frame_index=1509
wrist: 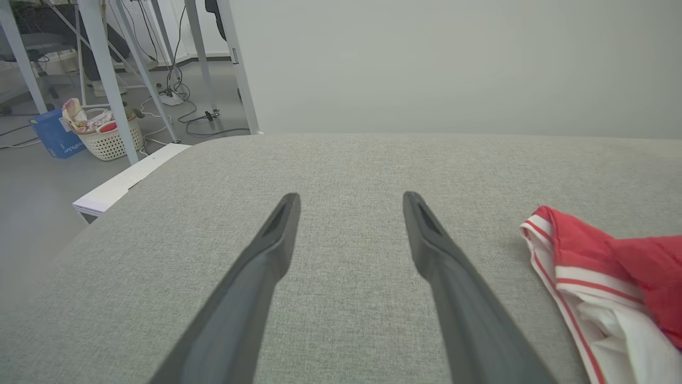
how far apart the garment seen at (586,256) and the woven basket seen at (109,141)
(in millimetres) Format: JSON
{"value_mm": 1557}
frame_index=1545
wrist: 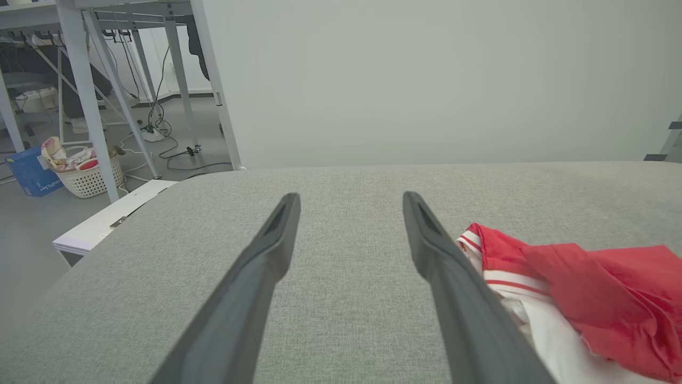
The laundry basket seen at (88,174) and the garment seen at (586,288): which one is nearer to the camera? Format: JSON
{"value": "garment"}
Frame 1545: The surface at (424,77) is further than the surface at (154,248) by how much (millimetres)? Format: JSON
{"value_mm": 294}
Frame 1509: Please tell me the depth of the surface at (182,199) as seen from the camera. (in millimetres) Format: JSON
{"value_mm": 308}
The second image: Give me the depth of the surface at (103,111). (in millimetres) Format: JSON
{"value_mm": 2087}
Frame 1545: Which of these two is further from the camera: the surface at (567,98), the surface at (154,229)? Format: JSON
{"value": "surface at (567,98)"}
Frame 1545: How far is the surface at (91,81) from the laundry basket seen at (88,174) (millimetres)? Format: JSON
{"value_mm": 519}
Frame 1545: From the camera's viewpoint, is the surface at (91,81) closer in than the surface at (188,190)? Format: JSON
{"value": false}
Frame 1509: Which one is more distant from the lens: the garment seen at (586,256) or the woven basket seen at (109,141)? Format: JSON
{"value": "woven basket"}
